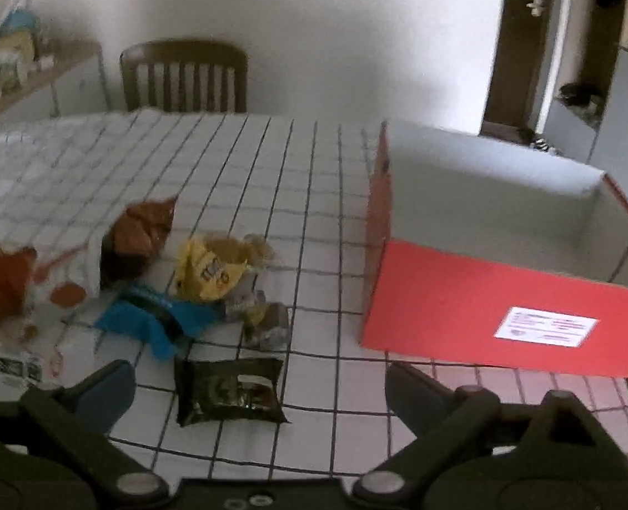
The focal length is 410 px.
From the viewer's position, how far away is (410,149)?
422mm

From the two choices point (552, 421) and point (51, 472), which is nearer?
point (51, 472)

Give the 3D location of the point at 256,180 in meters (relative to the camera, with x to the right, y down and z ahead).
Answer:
(-0.070, -0.093, 0.506)

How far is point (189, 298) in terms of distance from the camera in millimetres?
320

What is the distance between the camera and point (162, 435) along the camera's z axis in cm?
24.6

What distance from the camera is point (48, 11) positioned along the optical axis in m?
1.007

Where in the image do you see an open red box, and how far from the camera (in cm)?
[493, 318], 27.3 cm

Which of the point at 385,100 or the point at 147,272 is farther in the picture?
the point at 385,100

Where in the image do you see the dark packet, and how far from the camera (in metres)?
[230, 390], 0.251 metres

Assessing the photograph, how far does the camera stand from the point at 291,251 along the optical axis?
40.4 cm

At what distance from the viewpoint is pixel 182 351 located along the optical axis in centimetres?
29.9

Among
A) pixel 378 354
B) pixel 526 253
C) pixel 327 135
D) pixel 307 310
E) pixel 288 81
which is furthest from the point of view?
pixel 288 81

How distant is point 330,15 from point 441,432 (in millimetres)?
1270

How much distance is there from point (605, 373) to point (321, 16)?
3.827ft

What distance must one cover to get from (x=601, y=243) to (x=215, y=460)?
0.444 m

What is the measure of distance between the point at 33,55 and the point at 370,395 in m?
1.305

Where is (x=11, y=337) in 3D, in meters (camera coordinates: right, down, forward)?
(-0.262, 0.072, 0.286)

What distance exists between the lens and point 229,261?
356mm

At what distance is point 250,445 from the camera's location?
24.8 cm
